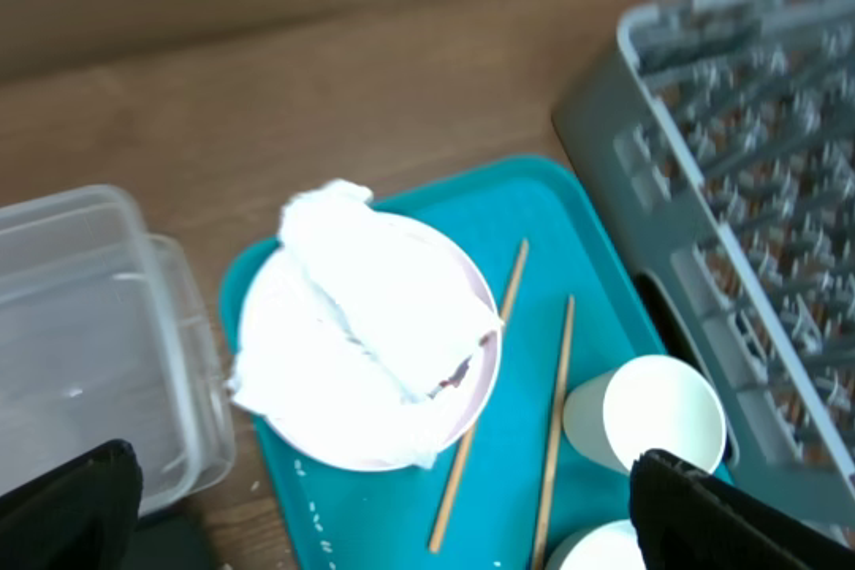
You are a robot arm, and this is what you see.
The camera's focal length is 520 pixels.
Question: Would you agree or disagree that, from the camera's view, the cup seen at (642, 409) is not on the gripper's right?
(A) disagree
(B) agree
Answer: (A) disagree

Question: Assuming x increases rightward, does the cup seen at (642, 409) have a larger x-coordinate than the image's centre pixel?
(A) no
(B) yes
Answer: (B) yes

